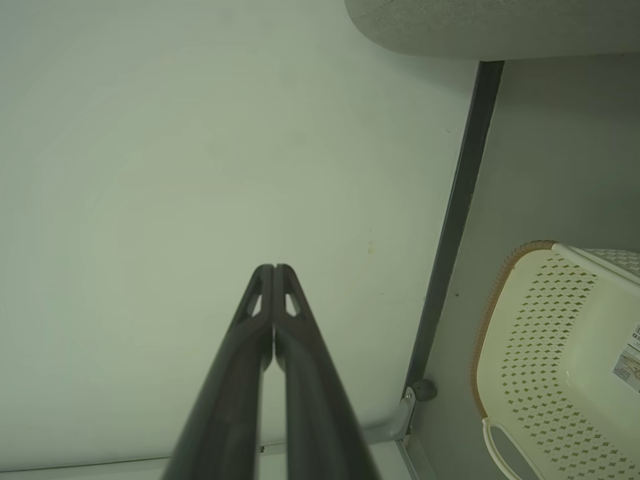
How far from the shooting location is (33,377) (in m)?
0.649

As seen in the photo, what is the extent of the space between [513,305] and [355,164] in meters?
0.349

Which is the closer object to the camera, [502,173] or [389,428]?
[502,173]

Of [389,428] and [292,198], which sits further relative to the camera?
[389,428]

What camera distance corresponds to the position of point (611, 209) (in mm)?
458

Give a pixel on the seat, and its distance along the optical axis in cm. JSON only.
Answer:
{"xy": [528, 26], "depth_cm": 30.3}

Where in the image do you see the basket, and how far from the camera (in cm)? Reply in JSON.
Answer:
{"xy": [495, 301], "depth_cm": 46.5}

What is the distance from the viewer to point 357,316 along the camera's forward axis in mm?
796

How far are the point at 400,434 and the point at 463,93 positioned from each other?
907mm

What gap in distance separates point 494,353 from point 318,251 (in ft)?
1.186

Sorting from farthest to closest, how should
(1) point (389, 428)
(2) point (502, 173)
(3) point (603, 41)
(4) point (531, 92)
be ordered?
1. (1) point (389, 428)
2. (2) point (502, 173)
3. (4) point (531, 92)
4. (3) point (603, 41)

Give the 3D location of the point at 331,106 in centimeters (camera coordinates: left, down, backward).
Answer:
(-1.9, -22.7, -57.9)

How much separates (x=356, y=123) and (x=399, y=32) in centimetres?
20.1

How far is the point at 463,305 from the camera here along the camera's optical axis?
0.761 meters

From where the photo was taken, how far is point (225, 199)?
60.0cm

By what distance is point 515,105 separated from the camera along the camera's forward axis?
599 mm

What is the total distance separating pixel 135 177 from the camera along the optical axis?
21.34 inches

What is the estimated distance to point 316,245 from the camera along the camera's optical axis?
68.8 cm

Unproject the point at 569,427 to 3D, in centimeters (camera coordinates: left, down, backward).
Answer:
(-35.9, 26.8, -46.3)
